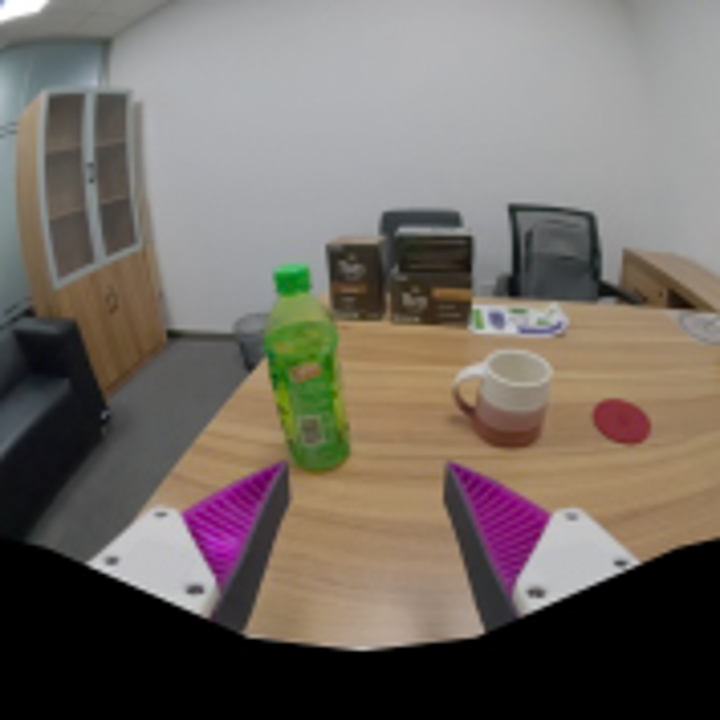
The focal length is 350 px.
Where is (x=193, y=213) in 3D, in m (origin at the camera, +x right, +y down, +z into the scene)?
(-1.065, -0.903, 1.934)

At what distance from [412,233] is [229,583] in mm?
555

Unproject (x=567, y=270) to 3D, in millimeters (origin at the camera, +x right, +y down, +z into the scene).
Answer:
(784, -321, 1145)

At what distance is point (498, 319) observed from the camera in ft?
2.06

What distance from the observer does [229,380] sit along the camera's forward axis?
195.7 centimetres

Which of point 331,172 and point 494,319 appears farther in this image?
point 331,172

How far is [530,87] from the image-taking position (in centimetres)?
119.2

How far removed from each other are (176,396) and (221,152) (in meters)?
1.44

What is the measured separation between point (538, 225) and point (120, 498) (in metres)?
2.01

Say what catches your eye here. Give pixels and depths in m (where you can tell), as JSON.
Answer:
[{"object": "office chair", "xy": [555, 250], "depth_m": 1.146}, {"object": "green bottle", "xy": [307, 376], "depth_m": 0.282}, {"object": "white mug", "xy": [506, 392], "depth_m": 0.316}, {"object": "small red coaster", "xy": [624, 416], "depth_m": 0.348}, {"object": "wooden table", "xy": [518, 486]}, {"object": "wooden cabinet", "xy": [95, 217], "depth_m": 1.543}]

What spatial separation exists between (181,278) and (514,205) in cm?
210.8

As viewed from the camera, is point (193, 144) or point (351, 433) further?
point (193, 144)

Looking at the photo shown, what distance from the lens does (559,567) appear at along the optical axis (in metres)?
0.07

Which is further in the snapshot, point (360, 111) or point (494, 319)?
point (360, 111)

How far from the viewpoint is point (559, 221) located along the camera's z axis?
113.0 cm

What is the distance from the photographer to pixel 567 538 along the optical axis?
7.7 centimetres

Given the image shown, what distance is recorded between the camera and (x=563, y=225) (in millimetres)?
1125

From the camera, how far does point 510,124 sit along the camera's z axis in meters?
1.33
